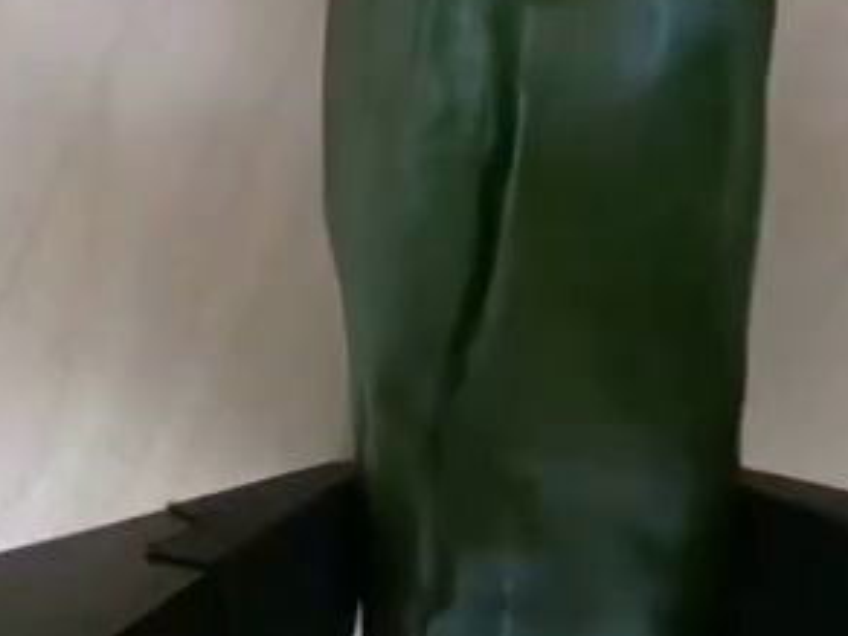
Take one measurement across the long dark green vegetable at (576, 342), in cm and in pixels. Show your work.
Physical size ≈ 3.2 cm
Edges: (349, 342), (742, 342)
Size in the image = 742 - 349 = 393 px
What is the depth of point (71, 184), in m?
0.078
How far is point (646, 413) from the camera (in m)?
0.076
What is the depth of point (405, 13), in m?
0.068
